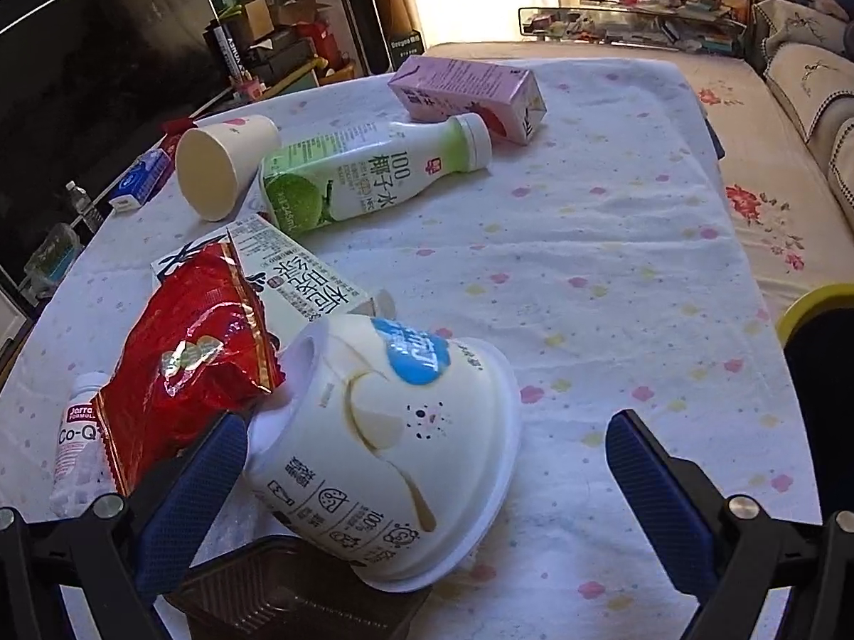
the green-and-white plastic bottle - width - 5.5 centimeters
